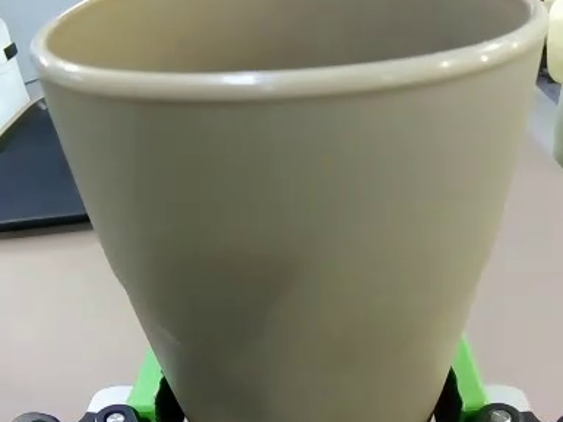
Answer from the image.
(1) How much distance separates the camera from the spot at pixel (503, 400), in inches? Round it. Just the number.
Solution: 4
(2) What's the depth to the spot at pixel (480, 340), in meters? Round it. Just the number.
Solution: 0.25
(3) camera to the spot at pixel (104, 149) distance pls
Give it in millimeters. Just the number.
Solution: 59
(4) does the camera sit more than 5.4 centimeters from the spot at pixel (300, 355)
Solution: yes
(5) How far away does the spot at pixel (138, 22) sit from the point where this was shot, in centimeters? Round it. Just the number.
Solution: 10
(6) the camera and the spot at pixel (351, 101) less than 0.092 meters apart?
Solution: yes
